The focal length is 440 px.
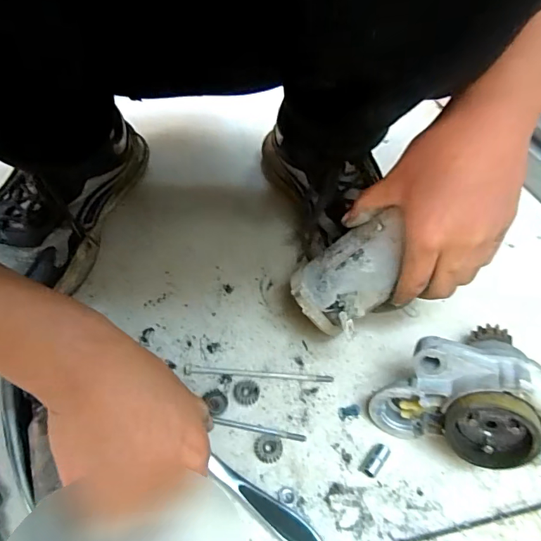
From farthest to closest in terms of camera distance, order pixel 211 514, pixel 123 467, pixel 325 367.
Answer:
pixel 325 367 → pixel 211 514 → pixel 123 467

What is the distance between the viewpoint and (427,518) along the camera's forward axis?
0.306 m

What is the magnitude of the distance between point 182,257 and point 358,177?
193 millimetres

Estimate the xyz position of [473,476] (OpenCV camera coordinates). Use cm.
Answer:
(15.9, 16.3, 33.0)

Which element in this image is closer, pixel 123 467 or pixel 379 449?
pixel 123 467

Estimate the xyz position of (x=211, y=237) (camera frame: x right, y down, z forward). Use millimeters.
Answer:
(-65, -33, 479)

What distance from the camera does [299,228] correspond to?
1.585 ft

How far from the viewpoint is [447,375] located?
1.049ft

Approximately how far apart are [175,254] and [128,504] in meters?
0.275

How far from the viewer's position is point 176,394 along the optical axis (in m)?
0.257

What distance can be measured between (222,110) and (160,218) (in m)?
0.189

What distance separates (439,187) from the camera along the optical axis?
0.290m

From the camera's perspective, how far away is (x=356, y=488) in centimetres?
31.7

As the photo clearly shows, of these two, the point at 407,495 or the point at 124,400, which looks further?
the point at 407,495

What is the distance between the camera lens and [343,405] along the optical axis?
36.0 centimetres

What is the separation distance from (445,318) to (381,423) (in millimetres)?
139

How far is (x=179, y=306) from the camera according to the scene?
41.4 cm

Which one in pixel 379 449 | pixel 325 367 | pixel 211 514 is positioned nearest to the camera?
pixel 211 514

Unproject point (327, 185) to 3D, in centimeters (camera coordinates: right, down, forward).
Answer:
(5.1, -7.5, 41.7)

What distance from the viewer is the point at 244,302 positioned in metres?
0.421

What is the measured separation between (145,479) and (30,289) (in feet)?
0.406

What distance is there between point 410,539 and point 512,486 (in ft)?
0.315

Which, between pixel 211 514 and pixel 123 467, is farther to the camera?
pixel 211 514
